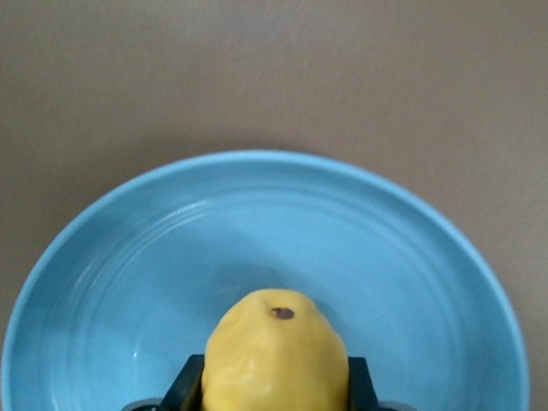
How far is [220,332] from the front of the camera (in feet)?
0.474

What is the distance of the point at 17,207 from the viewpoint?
18.4 cm

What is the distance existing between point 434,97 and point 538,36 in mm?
44

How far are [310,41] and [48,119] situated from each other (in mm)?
107

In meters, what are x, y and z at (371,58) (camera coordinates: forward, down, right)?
(0.164, -0.056, 0.037)

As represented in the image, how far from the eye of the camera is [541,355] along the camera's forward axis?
0.174 m

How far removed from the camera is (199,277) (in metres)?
0.173

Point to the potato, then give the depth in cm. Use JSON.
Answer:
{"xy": [276, 382], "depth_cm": 12.7}

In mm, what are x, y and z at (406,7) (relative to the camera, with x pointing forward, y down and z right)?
(160, -74, 50)

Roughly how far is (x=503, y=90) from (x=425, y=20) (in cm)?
4.0

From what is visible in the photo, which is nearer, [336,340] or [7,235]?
[336,340]

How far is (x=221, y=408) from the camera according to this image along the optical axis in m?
0.127

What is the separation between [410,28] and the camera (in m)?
0.161

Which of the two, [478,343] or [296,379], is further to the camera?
[478,343]

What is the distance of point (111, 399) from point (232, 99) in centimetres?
13.4

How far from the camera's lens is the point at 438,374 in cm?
16.8

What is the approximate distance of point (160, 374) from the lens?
180 mm

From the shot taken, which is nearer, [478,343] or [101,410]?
[478,343]
